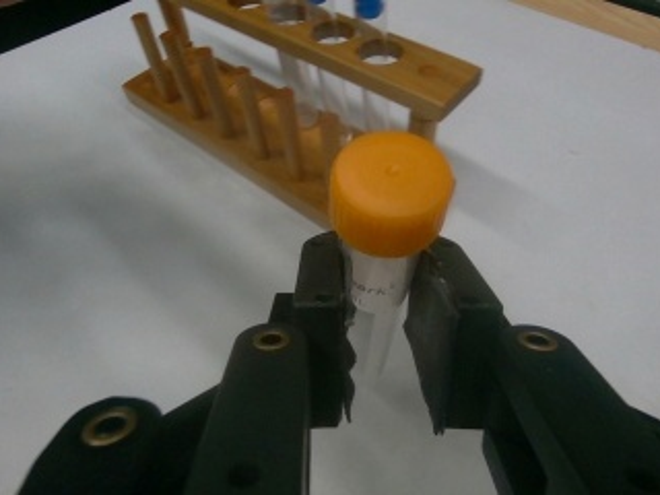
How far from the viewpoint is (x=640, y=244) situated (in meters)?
0.24

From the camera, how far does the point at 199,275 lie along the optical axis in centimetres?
24.4

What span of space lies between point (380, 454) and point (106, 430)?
6.00 inches

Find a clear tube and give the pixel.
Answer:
(378, 300)

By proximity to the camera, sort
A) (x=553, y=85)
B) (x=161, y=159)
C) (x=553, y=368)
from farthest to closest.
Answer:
(x=553, y=85), (x=161, y=159), (x=553, y=368)

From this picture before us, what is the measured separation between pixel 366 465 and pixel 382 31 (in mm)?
191

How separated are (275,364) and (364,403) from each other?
0.15 metres

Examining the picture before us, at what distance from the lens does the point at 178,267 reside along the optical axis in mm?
248

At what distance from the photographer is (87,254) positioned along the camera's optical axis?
0.26 metres

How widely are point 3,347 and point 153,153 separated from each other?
0.479ft

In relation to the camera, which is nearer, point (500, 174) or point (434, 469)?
point (434, 469)

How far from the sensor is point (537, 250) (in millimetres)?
243

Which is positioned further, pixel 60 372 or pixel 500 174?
pixel 500 174

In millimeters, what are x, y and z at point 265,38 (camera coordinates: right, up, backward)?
(-34, 109, -232)

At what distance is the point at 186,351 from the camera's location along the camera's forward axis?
218 millimetres

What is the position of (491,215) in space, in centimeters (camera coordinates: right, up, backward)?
(9.4, 1.9, -25.9)

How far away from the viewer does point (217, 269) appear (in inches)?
9.67

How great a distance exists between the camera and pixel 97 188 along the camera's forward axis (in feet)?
0.94
